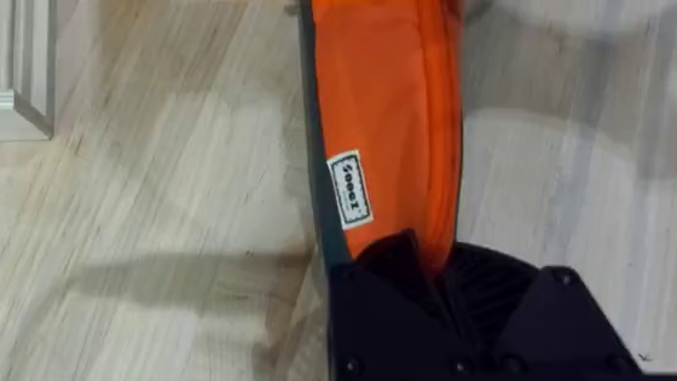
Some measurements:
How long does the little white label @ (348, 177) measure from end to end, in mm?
36 mm
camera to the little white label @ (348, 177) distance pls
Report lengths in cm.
21.6 cm
